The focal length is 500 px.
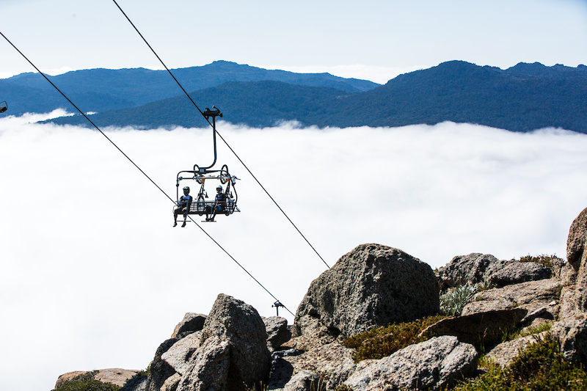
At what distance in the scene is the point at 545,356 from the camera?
923 cm

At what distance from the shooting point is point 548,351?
9242 mm

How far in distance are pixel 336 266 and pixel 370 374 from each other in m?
6.91

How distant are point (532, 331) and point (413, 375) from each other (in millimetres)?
2758

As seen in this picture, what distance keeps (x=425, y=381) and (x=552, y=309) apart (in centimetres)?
442

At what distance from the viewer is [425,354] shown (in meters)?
10.6

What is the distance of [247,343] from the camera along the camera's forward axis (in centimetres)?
1430

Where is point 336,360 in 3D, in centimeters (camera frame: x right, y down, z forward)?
(116, 445, 1358)

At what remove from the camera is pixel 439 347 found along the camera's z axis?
419 inches

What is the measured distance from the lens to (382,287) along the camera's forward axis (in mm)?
15742

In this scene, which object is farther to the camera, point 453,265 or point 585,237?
point 453,265

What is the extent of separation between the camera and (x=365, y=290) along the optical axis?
52.5 feet

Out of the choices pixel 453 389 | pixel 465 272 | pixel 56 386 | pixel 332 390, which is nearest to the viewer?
pixel 453 389

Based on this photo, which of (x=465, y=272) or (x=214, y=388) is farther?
(x=465, y=272)

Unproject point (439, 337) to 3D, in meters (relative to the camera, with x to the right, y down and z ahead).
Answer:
(3.18, 3.11, 10.99)

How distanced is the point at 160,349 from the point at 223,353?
693 cm

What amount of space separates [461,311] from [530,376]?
653cm

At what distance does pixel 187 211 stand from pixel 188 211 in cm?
12

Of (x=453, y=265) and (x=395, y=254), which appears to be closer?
(x=395, y=254)

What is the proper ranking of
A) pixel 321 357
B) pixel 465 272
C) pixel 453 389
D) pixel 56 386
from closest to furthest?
pixel 453 389 < pixel 321 357 < pixel 465 272 < pixel 56 386

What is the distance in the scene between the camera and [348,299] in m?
16.5

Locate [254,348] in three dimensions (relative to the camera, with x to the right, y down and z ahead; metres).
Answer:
(-1.10, 4.35, 14.34)

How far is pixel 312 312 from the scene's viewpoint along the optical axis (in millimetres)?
18281
